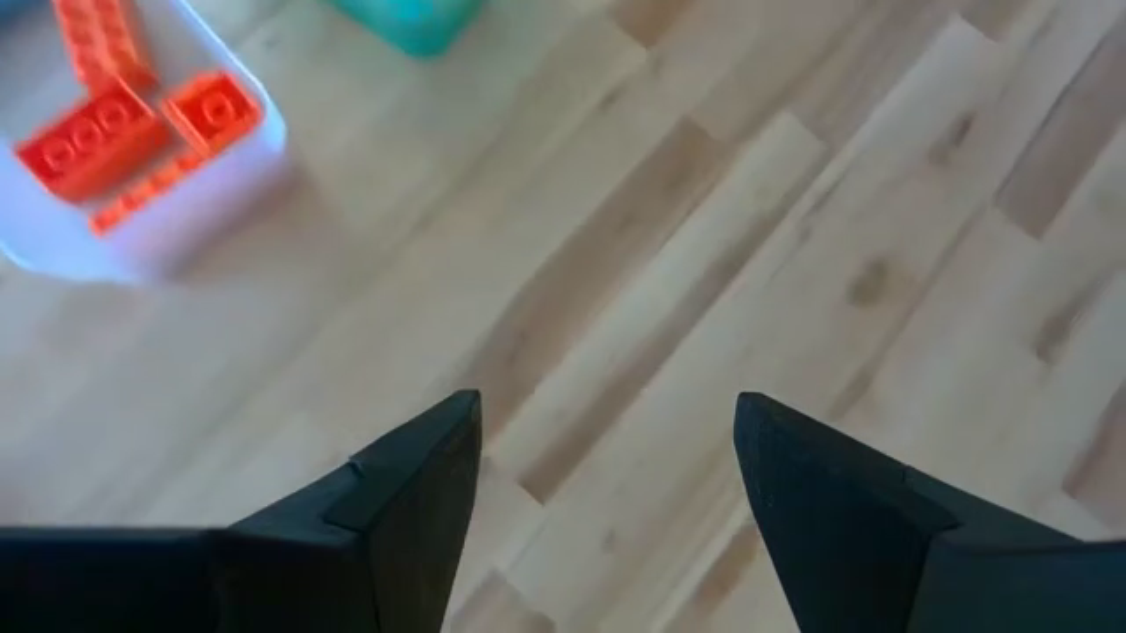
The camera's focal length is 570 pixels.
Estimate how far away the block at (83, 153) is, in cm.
27.0
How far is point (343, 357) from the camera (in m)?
0.304
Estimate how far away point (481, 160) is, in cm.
33.3
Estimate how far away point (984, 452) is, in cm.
32.9
